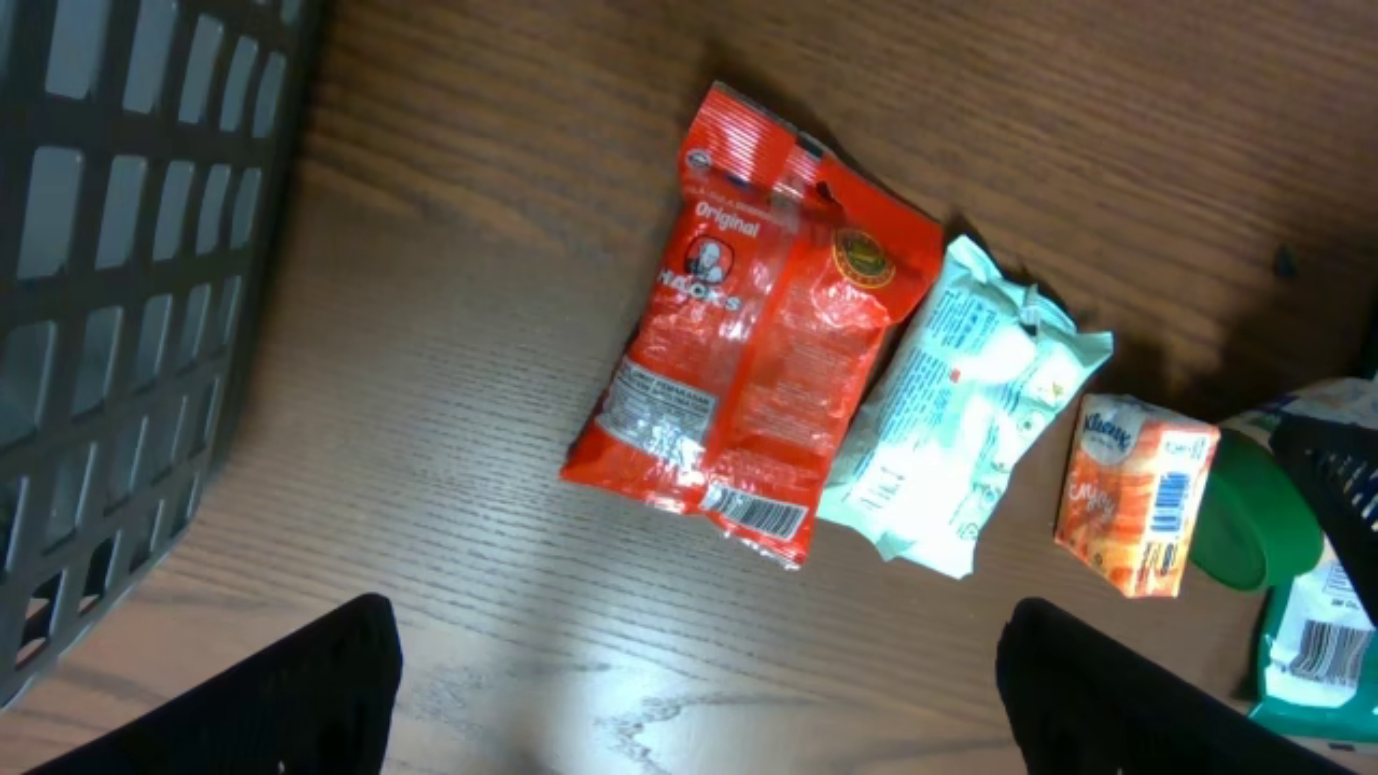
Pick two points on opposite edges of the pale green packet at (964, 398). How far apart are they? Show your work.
True size ~ 12.8 cm
Opposite edges: (872, 542), (1036, 289)
Size in the image = sqrt((1036 - 872)**2 + (542 - 289)**2) = 302 px
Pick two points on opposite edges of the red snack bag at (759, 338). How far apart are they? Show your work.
True size ~ 14.9 cm
Opposite edges: (693, 510), (831, 155)
Size in the image = sqrt((831 - 693)**2 + (510 - 155)**2) = 381 px
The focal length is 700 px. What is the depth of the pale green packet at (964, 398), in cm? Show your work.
Distance from the camera = focal length * true size / size in the image = 700 * 12.8 / 302 = 29.7 cm
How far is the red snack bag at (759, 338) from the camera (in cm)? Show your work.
Distance from the camera = focal length * true size / size in the image = 700 * 14.9 / 381 = 27.4 cm
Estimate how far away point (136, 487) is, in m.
0.210
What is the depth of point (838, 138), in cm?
28.4
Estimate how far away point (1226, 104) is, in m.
0.293
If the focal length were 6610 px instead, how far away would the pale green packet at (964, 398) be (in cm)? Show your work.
Distance from the camera = focal length * true size / size in the image = 6610 * 12.8 / 302 = 280.2 cm
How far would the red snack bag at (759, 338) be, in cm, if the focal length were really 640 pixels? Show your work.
Distance from the camera = focal length * true size / size in the image = 640 * 14.9 / 381 = 25.0 cm
